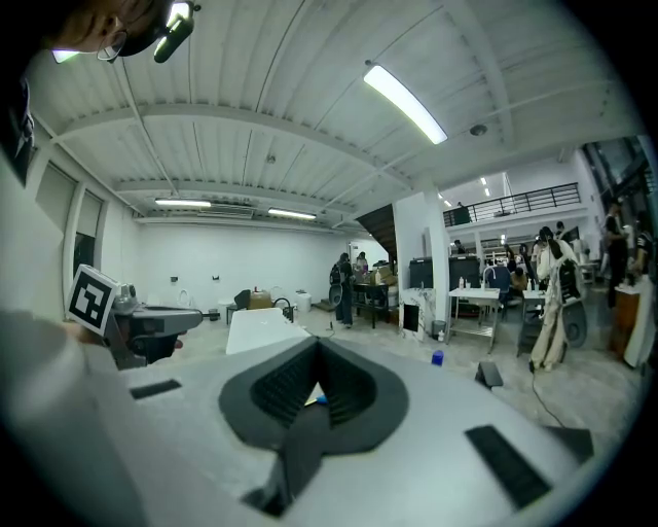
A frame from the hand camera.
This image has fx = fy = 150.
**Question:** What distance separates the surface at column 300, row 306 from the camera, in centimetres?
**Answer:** 433 centimeters

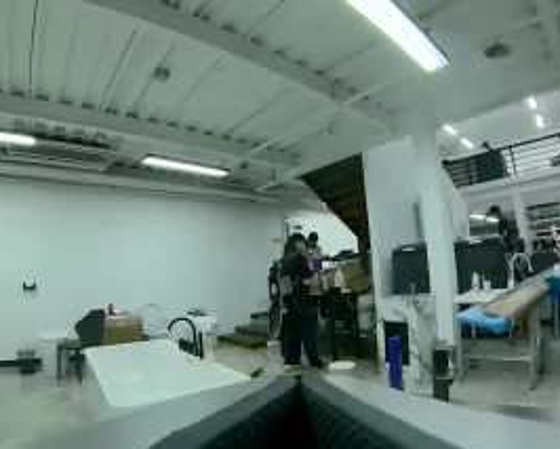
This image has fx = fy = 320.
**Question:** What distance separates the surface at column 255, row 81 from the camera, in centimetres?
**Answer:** 279 centimeters

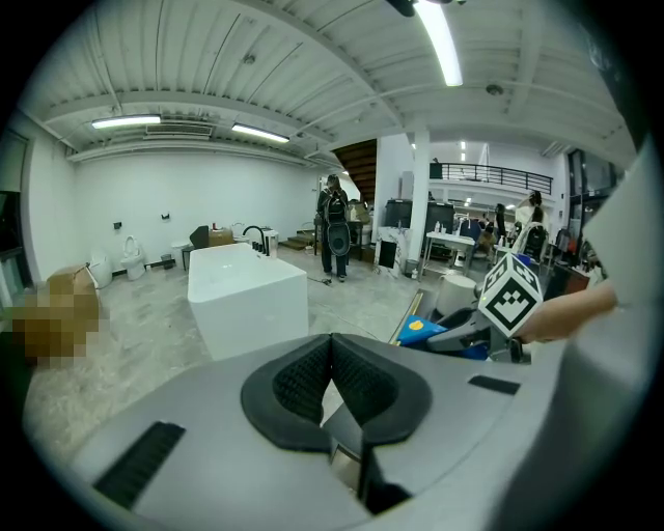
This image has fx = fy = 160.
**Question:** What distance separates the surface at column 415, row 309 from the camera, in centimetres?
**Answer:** 35 centimeters

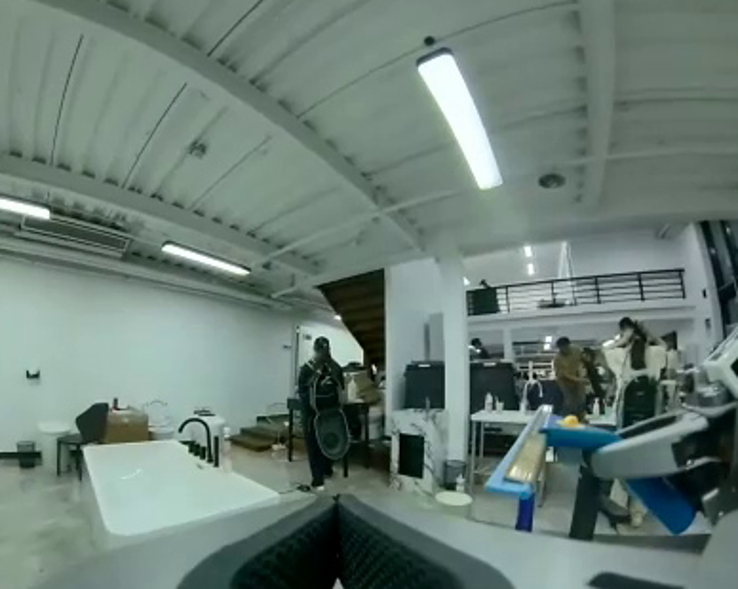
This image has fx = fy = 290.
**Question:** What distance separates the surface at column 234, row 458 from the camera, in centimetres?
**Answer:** 308 centimeters

